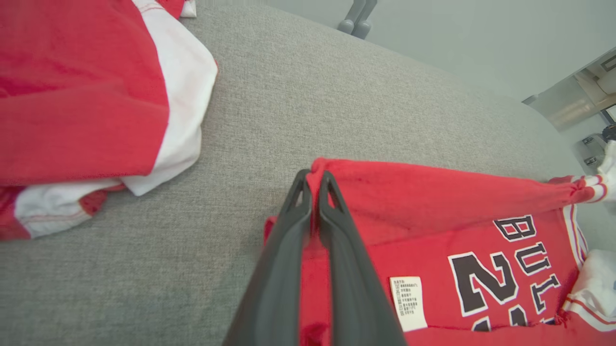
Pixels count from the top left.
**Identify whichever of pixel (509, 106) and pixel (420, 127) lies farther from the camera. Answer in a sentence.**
Pixel (509, 106) is more distant.

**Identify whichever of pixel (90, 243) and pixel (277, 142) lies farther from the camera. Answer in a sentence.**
Pixel (277, 142) is more distant.

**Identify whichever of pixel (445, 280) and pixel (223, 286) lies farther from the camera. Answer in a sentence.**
Pixel (445, 280) is more distant.

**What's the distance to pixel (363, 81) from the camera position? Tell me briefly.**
Maybe 24.5 centimetres.

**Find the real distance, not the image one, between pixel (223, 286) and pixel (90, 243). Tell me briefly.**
About 6.5 centimetres.

